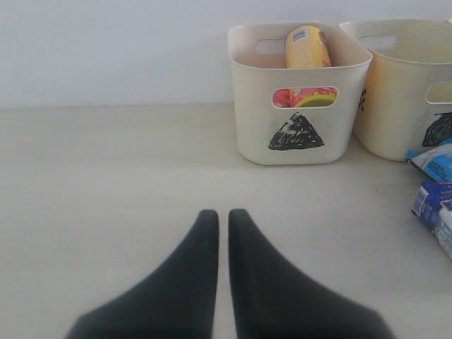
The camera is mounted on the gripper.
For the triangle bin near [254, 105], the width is 159 millimeters.
